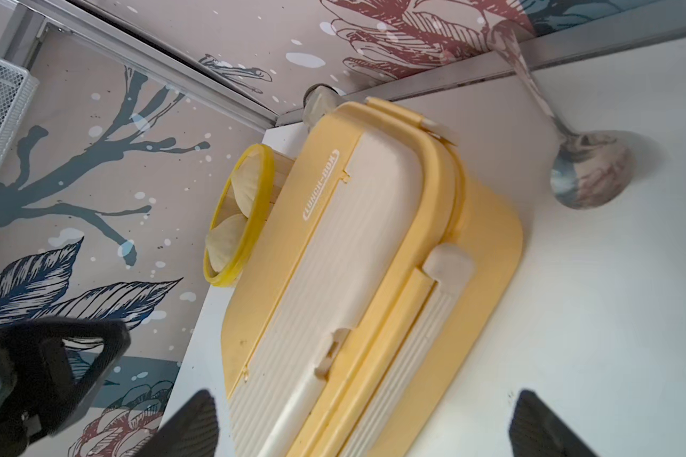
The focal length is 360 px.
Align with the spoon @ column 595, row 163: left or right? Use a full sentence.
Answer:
Relative to the gripper, the spoon @ column 595, row 163 is on the right.
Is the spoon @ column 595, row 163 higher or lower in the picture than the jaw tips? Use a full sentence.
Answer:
In the picture, the spoon @ column 595, row 163 appears higher than the jaw tips.
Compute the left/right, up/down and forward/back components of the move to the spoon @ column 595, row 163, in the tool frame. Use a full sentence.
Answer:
Measured from the fingertips in the gripper frame, the spoon @ column 595, row 163 lies 11.0 cm right, 2.7 cm up and 9.9 cm forward.
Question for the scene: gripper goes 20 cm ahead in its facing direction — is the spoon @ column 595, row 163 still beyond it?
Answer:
No.
